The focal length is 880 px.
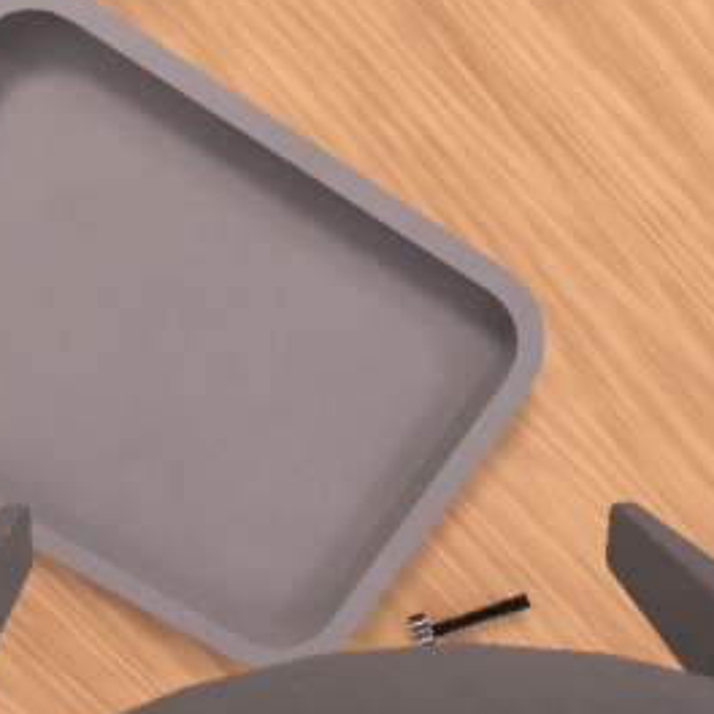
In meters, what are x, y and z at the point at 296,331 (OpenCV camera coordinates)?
(-0.017, -0.007, 0.234)

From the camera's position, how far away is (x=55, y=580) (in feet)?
0.81

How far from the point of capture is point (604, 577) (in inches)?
10.49

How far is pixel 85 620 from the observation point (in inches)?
9.89

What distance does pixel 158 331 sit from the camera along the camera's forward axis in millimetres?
230

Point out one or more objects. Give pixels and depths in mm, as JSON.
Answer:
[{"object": "tray", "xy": [158, 328], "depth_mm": 229}, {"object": "bolt", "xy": [466, 620], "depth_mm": 256}]

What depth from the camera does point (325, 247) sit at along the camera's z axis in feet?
0.75

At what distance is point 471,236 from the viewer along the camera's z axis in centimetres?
23.7

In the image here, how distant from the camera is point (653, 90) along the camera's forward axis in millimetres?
233

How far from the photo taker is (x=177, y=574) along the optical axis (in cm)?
24.8
